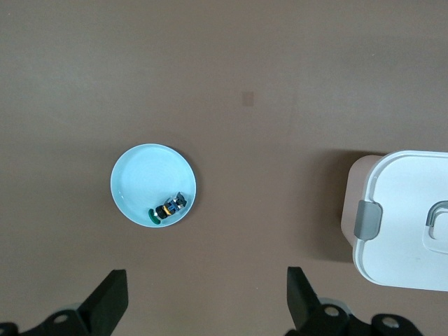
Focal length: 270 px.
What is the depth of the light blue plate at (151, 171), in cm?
58.4
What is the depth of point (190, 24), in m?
0.54
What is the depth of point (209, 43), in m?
0.54
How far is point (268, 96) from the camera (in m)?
0.56
